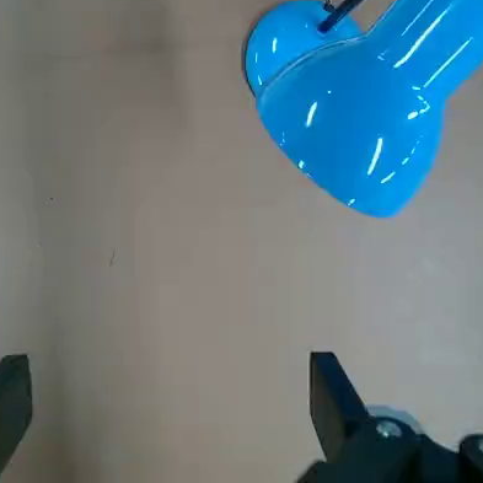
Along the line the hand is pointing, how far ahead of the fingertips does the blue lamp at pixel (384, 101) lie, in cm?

Around 8 cm to go.

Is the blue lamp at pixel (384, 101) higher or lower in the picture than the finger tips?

In the picture, the blue lamp at pixel (384, 101) appears higher than the finger tips.

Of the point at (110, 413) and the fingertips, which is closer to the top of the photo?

The fingertips are nearer the top of the photo than the point at (110, 413).

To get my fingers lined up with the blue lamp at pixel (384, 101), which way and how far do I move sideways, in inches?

Best guess: 4 in to the right.

